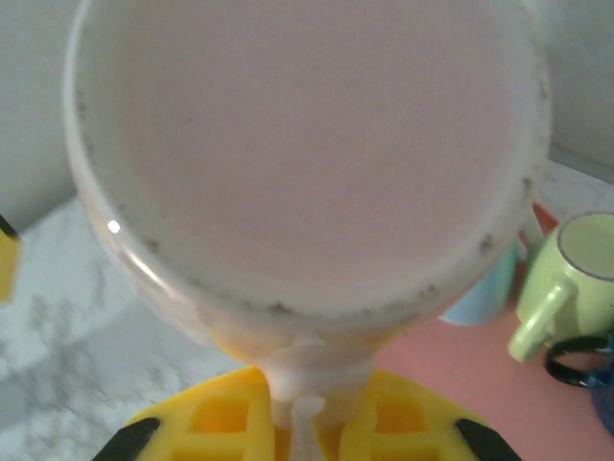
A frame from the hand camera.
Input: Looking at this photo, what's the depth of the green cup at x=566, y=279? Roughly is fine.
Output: Its depth is about 25cm.
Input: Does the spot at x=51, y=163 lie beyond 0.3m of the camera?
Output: yes
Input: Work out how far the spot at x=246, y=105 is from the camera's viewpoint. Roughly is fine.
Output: Approximately 6cm.
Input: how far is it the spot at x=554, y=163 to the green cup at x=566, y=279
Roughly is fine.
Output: My estimate is 23cm.
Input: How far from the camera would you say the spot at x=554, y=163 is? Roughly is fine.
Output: The spot at x=554, y=163 sits about 43cm away.
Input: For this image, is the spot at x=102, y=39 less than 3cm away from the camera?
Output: no
